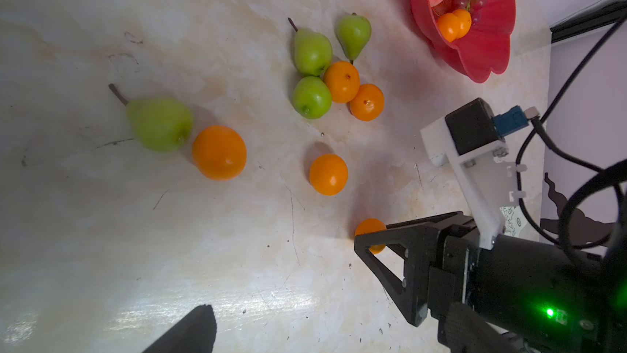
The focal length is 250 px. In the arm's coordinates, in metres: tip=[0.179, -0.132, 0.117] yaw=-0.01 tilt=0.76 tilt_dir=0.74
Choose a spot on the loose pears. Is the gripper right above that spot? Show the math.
Loose pears: at (312, 52)
Spot straight below the gripper: (241, 256)
Error right in the image: about 0.046 m
Error up in the image: about 0.145 m
Image right, in the arm's axes = (cos(yaw), sin(yaw)) = (cos(-0.01), sin(-0.01)) = (1.000, -0.010)
Image up, in the arm's axes = (-sin(yaw), cos(yaw)) = (0.010, 1.000)
Move = error right * image right + error up * image up = 0.046 * (1.000, -0.010) + 0.145 * (0.010, 1.000) = (0.047, 0.145) m
New position = tip + move = (0.179, -0.132) + (0.047, 0.145) = (0.226, 0.013) m
Length of the move = sqrt(0.047^2 + 0.145^2) = 0.152 m
Lined up (within 0.02 m)? 0.152 >= 0.02, so no
